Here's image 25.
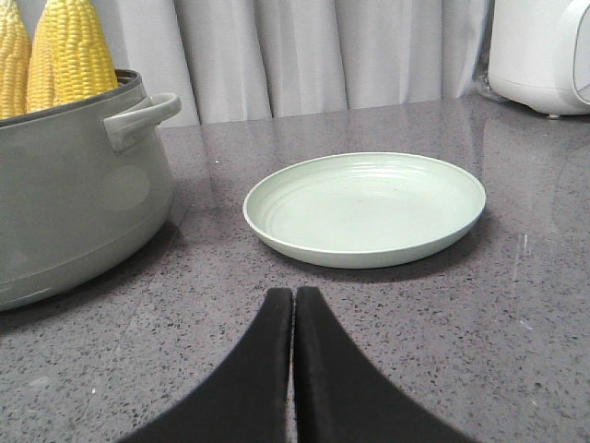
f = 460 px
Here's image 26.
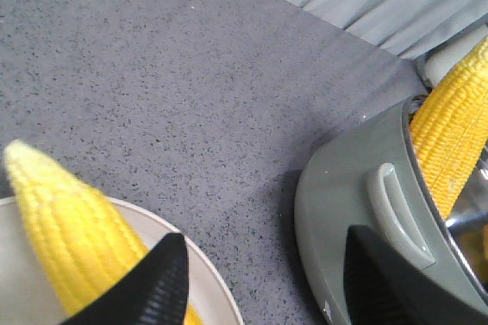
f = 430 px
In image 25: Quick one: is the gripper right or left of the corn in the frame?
right
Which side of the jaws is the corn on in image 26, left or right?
right
